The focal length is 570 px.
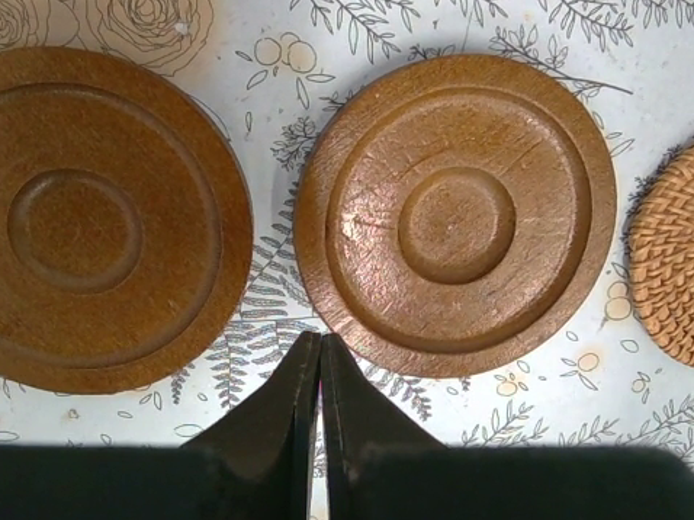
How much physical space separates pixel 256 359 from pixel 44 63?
11.5 cm

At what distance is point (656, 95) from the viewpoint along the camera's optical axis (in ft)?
0.637

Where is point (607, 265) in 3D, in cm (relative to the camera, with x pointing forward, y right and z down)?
(21.1, 9.7, 0.2)

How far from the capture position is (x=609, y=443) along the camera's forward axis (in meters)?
0.236

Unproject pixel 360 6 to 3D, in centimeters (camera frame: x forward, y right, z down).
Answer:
(17.3, 0.4, -7.7)

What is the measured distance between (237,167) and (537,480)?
0.492 ft

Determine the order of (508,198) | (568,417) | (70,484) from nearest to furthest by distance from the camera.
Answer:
(70,484), (508,198), (568,417)

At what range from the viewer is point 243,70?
17.4 centimetres

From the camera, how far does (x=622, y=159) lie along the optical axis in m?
0.199

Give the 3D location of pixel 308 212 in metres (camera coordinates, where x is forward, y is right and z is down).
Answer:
(0.179, -0.012, -0.015)

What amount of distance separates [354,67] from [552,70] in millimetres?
65

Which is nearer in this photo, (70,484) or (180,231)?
(70,484)

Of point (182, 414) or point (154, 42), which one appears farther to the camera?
point (182, 414)

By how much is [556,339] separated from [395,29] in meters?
0.128

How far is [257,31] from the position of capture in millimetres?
171

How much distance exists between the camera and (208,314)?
18.2 centimetres

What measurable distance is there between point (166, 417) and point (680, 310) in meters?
0.196

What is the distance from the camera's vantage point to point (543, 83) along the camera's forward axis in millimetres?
176

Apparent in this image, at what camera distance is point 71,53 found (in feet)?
0.509

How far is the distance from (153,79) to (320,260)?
2.89 inches

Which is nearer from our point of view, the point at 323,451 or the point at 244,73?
the point at 323,451

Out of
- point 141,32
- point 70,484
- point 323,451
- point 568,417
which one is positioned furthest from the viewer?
point 568,417

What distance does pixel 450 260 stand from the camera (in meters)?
0.196
